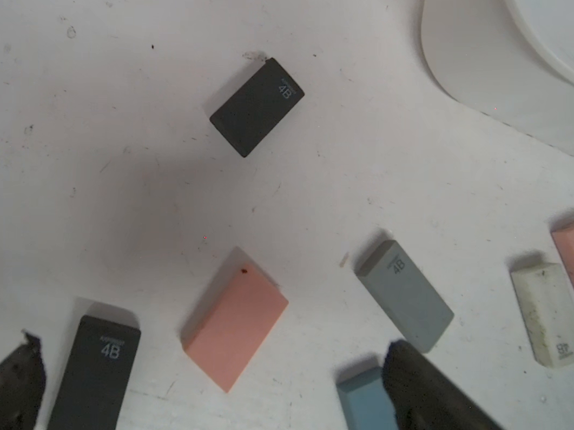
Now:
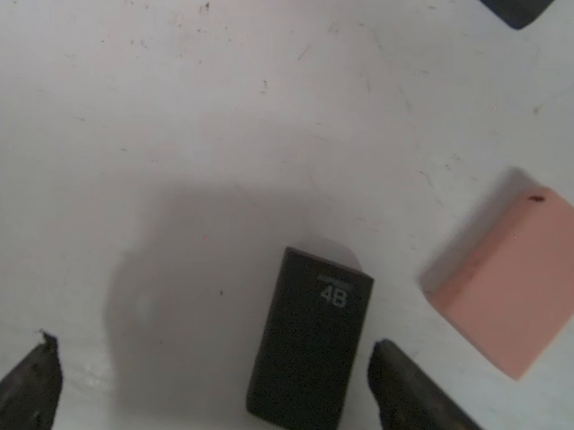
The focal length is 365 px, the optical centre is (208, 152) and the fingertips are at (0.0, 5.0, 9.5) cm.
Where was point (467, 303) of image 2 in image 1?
[200, 344]
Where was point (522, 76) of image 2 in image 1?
[246, 187]
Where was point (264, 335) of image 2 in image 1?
[59, 387]
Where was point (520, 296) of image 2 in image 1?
[230, 336]
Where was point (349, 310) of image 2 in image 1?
[121, 360]
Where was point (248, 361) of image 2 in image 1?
[48, 409]
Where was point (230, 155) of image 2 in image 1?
[42, 245]
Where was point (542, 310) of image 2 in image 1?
[242, 344]
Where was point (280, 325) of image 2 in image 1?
[70, 378]
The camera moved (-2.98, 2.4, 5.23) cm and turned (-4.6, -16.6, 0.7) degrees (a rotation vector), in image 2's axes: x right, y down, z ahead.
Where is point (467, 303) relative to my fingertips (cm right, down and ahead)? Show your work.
In image 1: (200, 344)
Lens distortion: small
Without the rotation = (200, 344) rotated by (4.6, 16.6, -0.7) degrees = (309, 314)
Shift in x = 309 − 467 = -158 px
Pixels from centre = 309 − 208 = 101 px
Depth = (focal length × move right − pixels from centre × move ahead) ÷ shift = (365 × (-2.98) − 101 × 5.23) ÷ (-158) = (-1087.7 − 528.23) ÷ (-158) = -1615.93 ÷ (-158) = 10.2 cm
Right of the camera ≈ 7.2 cm
Down from the camera ≈ 4.0 cm
Offset = (right, down, depth) − fingertips = (7.2, 4.0, 10.2) − (0.0, 5.0, 9.5) = (7.2, -1.0, 0.7) cm
Would closing now pinch that exact spot? no
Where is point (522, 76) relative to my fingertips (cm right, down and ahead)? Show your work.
In image 1: (246, 187)
Lens distortion: small
Without the rotation = (246, 187) rotated by (4.6, 16.6, -0.7) degrees = (359, 158)
Shift in x = 359 − 522 = -163 px
Pixels from centre = 359 − 208 = 151 px
Depth = (focal length × move right − pixels from centre × move ahead) ÷ shift = (365 × (-2.98) − 151 × 5.23) ÷ (-163) = (-1087.7 − 789.73) ÷ (-163) = -1877.43 ÷ (-163) = 11.5 cm
Right of the camera ≈ 9.9 cm
Down from the camera ≈ -2.2 cm
Offset = (right, down, depth) − fingertips = (9.9, -2.2, 11.5) − (0.0, 5.0, 9.5) = (9.9, -7.2, 2.0) cm
Would closing now pinch that exact spot? no
